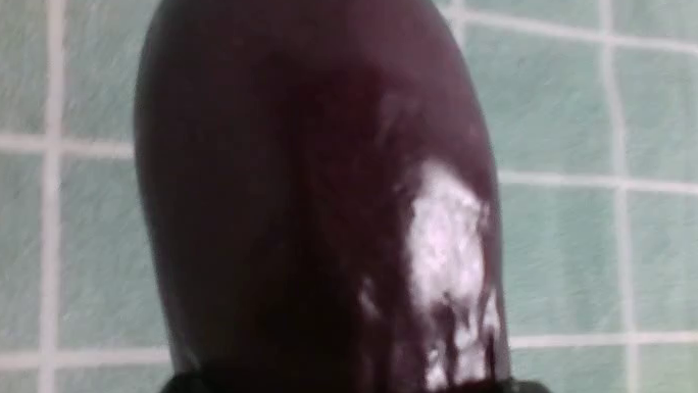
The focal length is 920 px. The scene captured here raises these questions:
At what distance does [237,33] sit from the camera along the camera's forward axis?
105 mm

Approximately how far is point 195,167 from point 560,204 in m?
0.15

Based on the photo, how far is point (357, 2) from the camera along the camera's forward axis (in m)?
0.11

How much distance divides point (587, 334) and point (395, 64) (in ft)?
0.48

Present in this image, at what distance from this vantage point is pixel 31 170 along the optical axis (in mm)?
175

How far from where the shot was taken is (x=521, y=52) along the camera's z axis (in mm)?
241

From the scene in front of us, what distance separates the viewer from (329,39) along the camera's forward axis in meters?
0.10

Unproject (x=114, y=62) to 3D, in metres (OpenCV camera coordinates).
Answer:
(-0.047, -0.027, 0.186)

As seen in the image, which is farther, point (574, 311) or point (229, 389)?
point (574, 311)

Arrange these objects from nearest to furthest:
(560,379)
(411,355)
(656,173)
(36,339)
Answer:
(411,355), (36,339), (560,379), (656,173)

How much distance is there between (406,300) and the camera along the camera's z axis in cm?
9.9

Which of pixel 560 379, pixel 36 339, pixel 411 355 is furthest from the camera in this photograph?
pixel 560 379

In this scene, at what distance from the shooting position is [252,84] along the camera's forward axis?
102 mm

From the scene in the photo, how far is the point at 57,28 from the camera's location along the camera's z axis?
0.597ft

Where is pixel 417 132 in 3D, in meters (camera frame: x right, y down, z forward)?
(0.008, -0.007, 0.103)

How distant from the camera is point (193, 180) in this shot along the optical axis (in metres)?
0.10

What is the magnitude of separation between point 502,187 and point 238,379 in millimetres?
139

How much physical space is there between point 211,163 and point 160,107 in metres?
0.01

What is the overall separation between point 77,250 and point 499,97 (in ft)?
0.37

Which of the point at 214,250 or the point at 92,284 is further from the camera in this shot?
the point at 92,284

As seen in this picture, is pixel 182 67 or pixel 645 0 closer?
pixel 182 67

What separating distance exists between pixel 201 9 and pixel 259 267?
0.03 metres

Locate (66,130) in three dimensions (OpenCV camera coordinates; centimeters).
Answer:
(-5.5, -1.3, 18.0)
